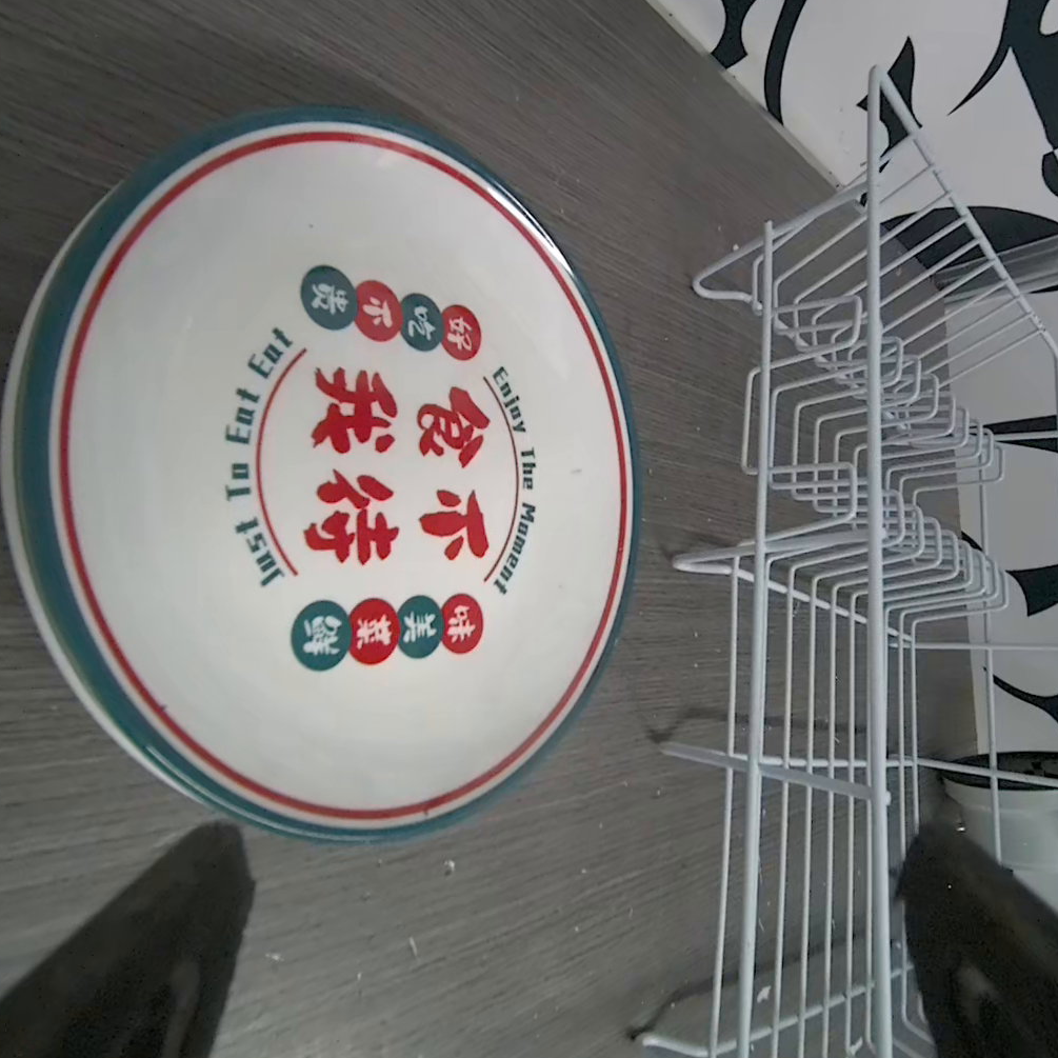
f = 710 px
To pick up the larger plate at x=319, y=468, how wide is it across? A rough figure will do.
around 0.20 m
